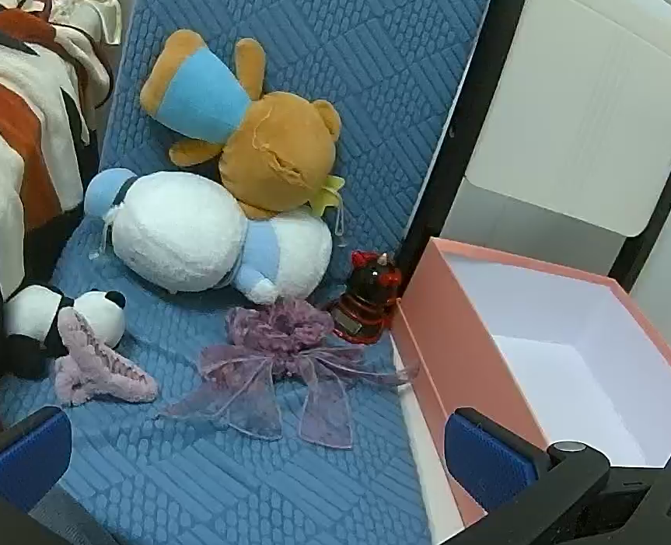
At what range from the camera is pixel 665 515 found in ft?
0.232

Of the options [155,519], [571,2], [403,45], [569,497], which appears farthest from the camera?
[403,45]

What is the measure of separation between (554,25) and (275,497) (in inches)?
17.99

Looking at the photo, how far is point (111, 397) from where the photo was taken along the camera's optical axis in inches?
15.91

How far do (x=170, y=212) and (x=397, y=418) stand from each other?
0.259m

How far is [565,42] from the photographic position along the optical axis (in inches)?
18.69

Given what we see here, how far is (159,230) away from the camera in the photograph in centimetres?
45.2

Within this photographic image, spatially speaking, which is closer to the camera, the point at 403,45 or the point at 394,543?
the point at 394,543

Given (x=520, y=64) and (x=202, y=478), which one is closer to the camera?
(x=202, y=478)

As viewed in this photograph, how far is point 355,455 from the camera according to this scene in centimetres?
44.8

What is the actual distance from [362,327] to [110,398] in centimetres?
24.2

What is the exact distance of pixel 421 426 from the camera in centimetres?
49.6

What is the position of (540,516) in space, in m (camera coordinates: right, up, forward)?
(0.031, -0.035, 0.076)

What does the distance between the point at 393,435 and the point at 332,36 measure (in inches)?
14.53

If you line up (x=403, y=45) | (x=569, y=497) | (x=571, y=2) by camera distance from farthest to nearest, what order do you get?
(x=403, y=45)
(x=571, y=2)
(x=569, y=497)

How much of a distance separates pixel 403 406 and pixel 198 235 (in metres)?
0.234

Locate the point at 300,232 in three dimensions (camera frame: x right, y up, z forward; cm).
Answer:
(-3.0, 3.4, 49.5)

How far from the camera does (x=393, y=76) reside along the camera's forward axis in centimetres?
54.8

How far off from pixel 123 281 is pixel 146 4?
0.270 m

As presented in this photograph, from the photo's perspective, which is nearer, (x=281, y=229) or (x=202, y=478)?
(x=202, y=478)

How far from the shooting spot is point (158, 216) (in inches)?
17.81

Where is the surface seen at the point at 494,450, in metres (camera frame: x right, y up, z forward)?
(0.035, -0.038, 0.117)

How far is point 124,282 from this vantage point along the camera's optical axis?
50.1 cm
